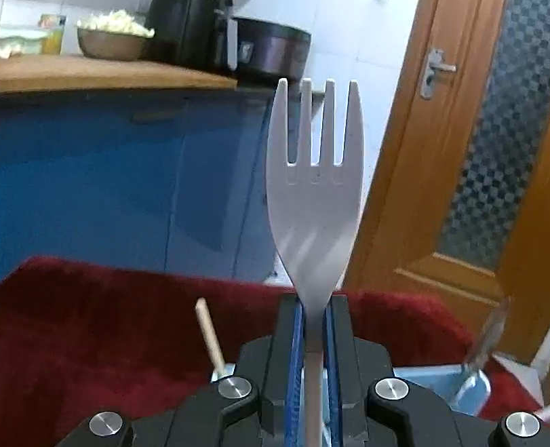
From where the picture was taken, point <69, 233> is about 26.1 in away.
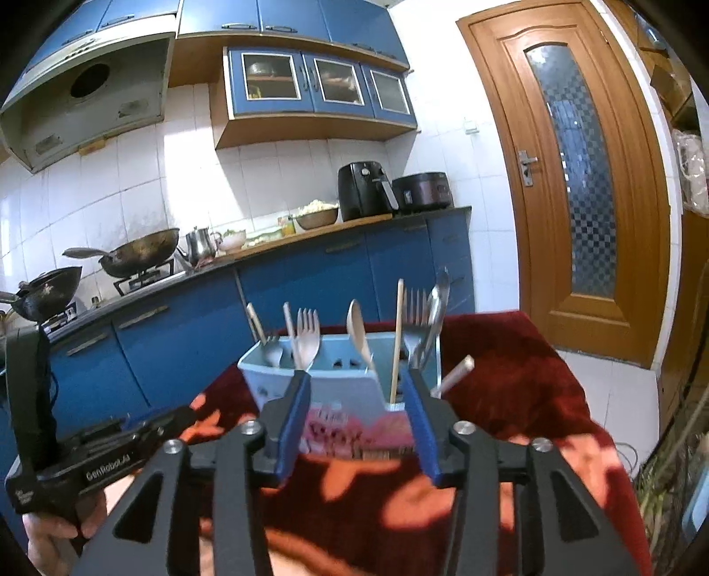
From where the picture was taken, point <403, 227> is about 41.8 in away.
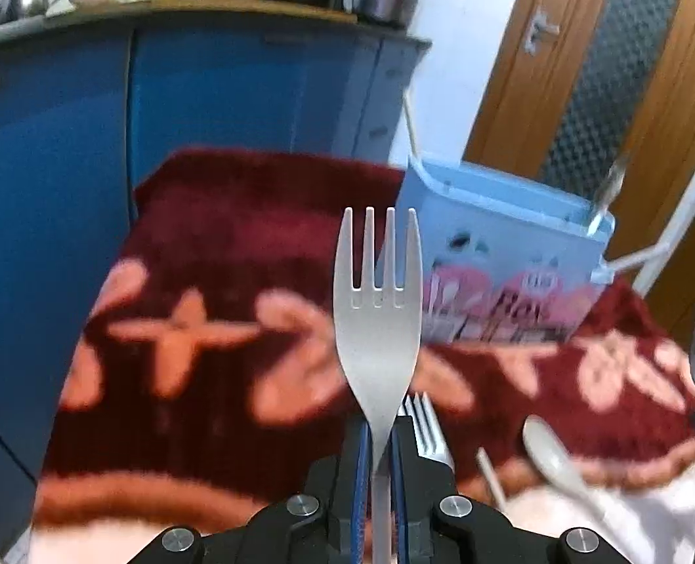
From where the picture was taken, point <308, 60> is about 32.8 in away.
